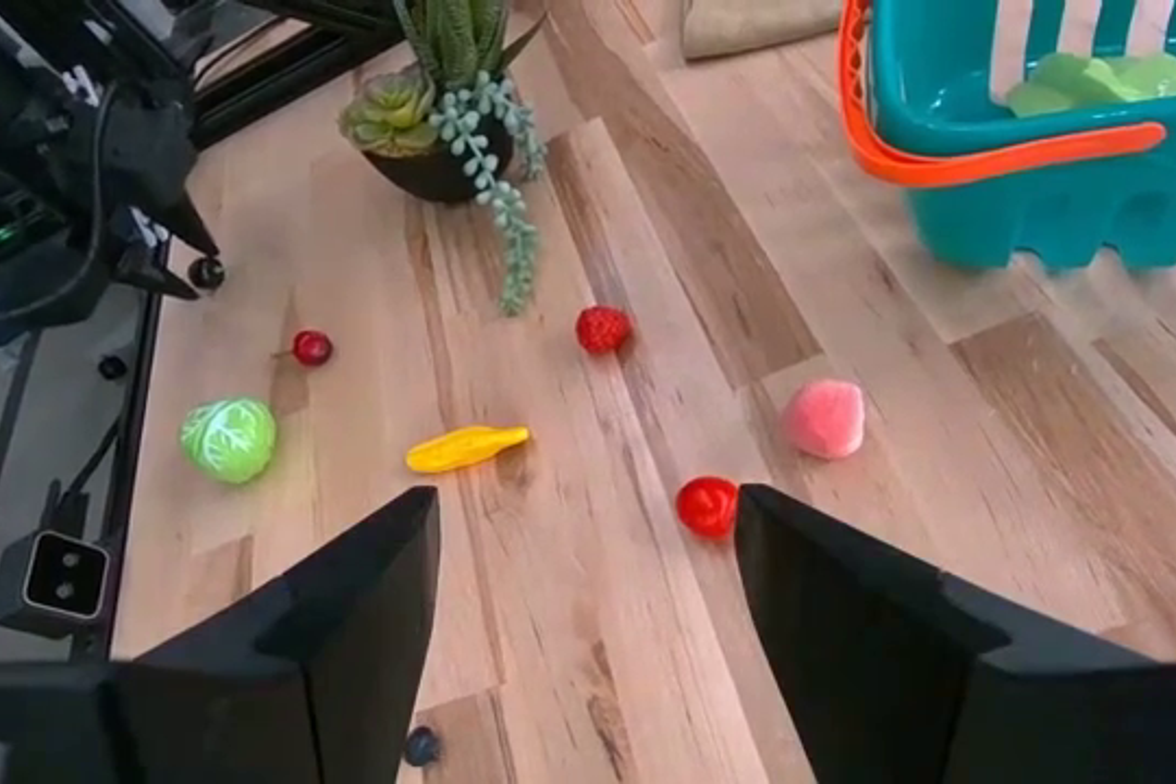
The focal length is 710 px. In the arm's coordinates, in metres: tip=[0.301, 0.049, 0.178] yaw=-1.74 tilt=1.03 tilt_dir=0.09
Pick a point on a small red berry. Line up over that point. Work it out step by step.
Small red berry: at (606, 325)
Where the gripper would land: (767, 726)
Offset right in the picture ~ -0.040 m
Offset up in the picture ~ 0.180 m
Picture right, in the arm's axes = (cos(yaw), sin(yaw)) = (cos(-1.74), sin(-1.74)) = (-0.168, -0.986)
Picture up, in the arm's axes = (-sin(yaw), cos(yaw)) = (0.986, -0.168)
Move = offset right * picture right + offset up * picture up = -0.040 * (-0.168, -0.986) + 0.180 * (0.986, -0.168) = (0.184, 0.009) m
New position = tip + move = (0.301, 0.049) + (0.184, 0.009) = (0.485, 0.058) m
Length of the move = sqrt(0.184**2 + 0.009**2) = 0.184 m
Lined up before moving (within 0.02 m)? 0.184 >= 0.02, so no
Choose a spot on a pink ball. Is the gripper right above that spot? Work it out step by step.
Pink ball: at (824, 414)
Where the gripper would land: (767, 726)
Offset right in the picture ~ 0.044 m
Offset up in the picture ~ 0.103 m
Picture right, in the arm's axes = (cos(yaw), sin(yaw)) = (cos(-1.74), sin(-1.74)) = (-0.168, -0.986)
Picture up, in the arm's axes = (-sin(yaw), cos(yaw)) = (0.986, -0.168)
Move = offset right * picture right + offset up * picture up = 0.044 * (-0.168, -0.986) + 0.103 * (0.986, -0.168) = (0.094, -0.061) m
New position = tip + move = (0.301, 0.049) + (0.094, -0.061) = (0.395, -0.012) m
Length of the move = sqrt(0.094**2 + (-0.061)**2) = 0.112 m
Lined up (within 0.02 m)? 0.112 >= 0.02, so no
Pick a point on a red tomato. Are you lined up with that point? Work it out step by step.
Red tomato: at (706, 499)
Where the gripper would land: (767, 726)
Offset right in the picture ~ -0.006 m
Offset up in the picture ~ 0.081 m
Picture right, in the arm's axes = (cos(yaw), sin(yaw)) = (cos(-1.74), sin(-1.74)) = (-0.168, -0.986)
Picture up, in the arm's axes = (-sin(yaw), cos(yaw)) = (0.986, -0.168)
Move = offset right * picture right + offset up * picture up = -0.006 * (-0.168, -0.986) + 0.081 * (0.986, -0.168) = (0.081, -0.008) m
New position = tip + move = (0.301, 0.049) + (0.081, -0.008) = (0.382, 0.041) m
Length of the move = sqrt(0.081**2 + (-0.008)**2) = 0.081 m
Lined up (within 0.02 m)? 0.081 >= 0.02, so no
